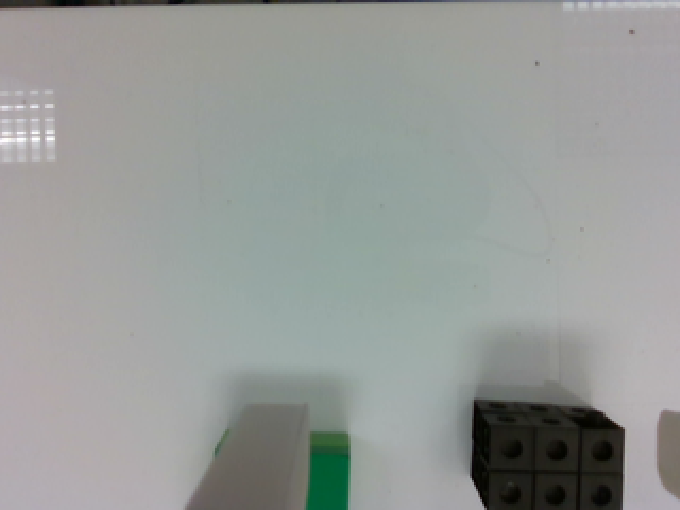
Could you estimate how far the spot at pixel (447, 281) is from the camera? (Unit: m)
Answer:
0.313 m
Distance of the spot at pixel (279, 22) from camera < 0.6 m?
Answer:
yep
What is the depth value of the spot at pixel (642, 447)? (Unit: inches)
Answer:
12.4 in
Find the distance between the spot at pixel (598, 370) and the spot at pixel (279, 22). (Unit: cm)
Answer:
22.5 cm
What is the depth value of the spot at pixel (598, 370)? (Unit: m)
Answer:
0.315 m
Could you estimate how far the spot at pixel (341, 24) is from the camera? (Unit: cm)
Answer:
31.0 cm
